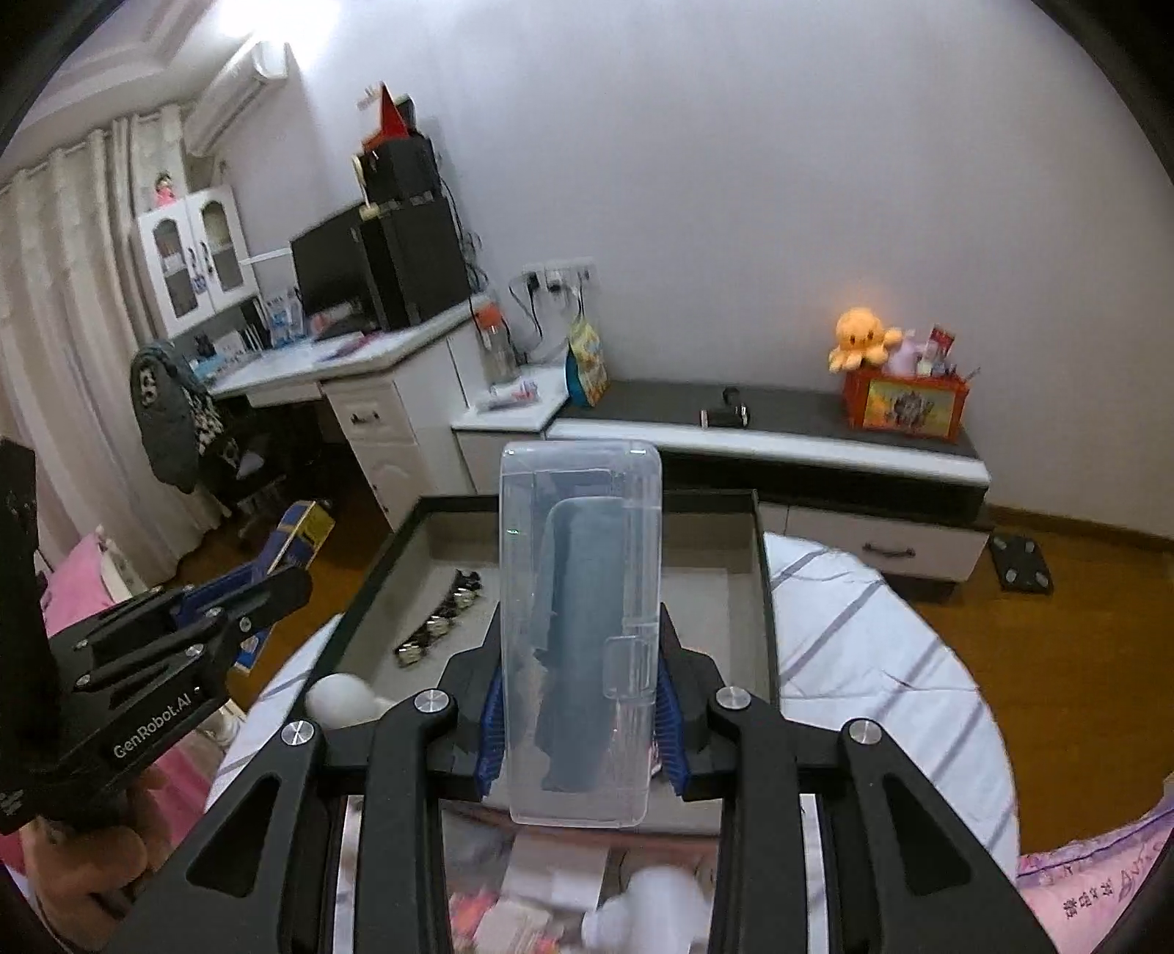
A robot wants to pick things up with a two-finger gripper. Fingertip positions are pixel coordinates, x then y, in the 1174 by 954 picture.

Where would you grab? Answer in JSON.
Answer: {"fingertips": [[430, 605], [472, 625]]}

